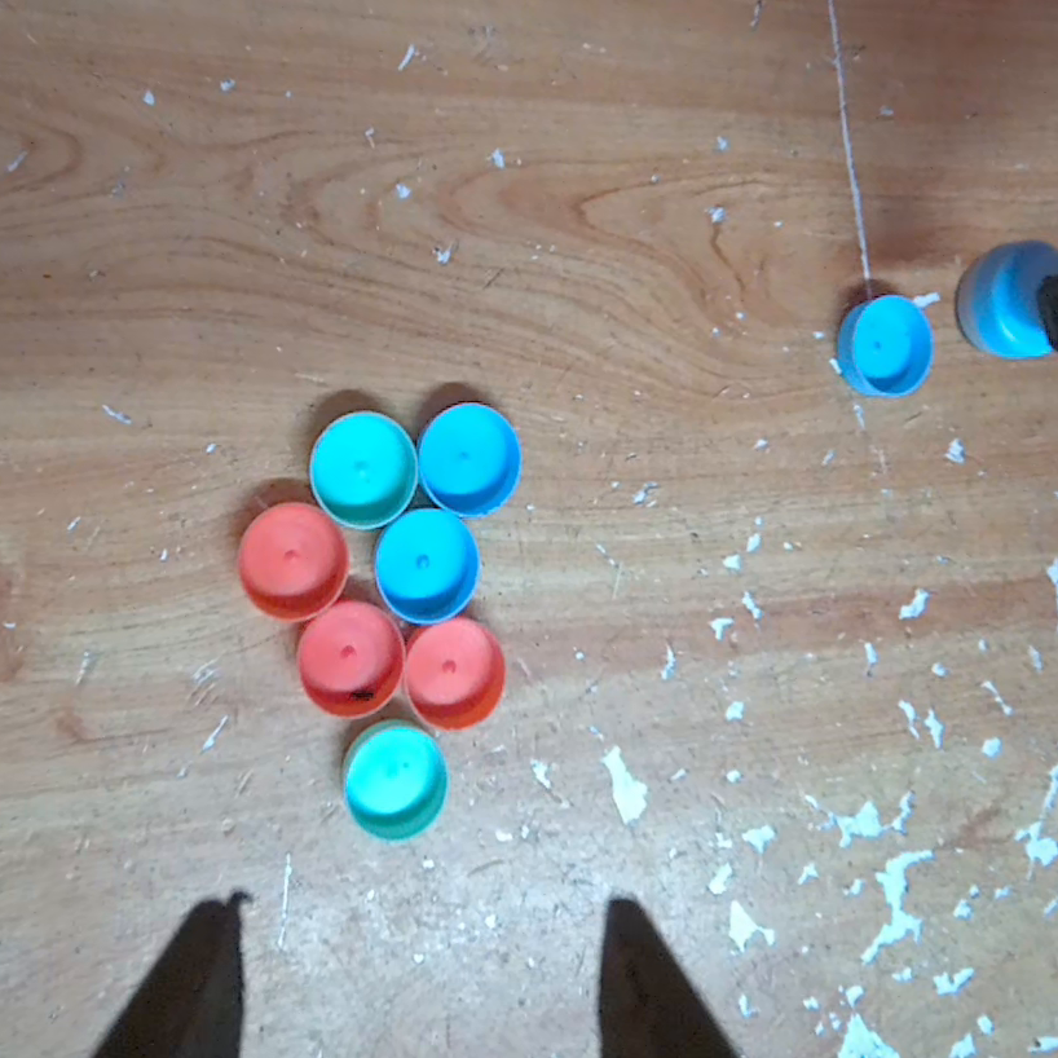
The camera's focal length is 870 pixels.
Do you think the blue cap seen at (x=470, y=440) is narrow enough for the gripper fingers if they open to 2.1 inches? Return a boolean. True
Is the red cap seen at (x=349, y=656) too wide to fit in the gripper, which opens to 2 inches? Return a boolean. False
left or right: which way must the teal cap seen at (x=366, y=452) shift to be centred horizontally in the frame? Right
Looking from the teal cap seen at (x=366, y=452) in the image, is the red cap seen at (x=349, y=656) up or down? Down
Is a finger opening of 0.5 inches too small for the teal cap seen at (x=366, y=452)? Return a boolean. True
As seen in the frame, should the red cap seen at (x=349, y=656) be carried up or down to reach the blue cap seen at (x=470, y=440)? Up
